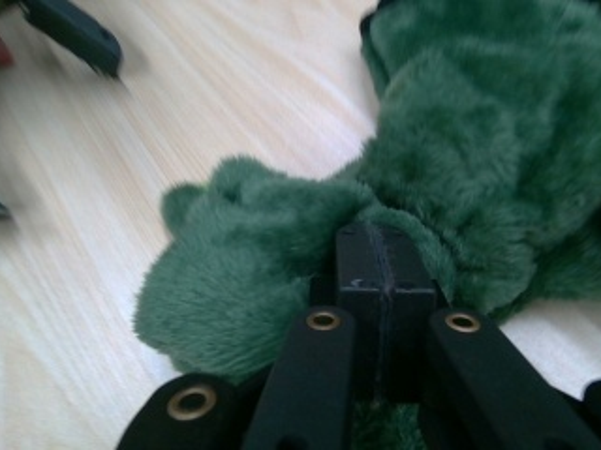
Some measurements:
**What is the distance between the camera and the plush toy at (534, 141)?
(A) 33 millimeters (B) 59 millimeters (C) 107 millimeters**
C

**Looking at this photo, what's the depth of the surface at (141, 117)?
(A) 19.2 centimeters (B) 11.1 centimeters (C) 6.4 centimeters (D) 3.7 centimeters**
A

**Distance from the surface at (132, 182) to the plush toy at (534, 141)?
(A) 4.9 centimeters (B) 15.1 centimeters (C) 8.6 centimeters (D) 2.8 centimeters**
B

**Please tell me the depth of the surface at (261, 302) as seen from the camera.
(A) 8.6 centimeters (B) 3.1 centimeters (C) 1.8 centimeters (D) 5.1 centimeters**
A

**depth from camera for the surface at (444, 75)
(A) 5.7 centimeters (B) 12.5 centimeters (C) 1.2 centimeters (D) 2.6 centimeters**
B

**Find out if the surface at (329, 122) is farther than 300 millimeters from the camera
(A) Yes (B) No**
B

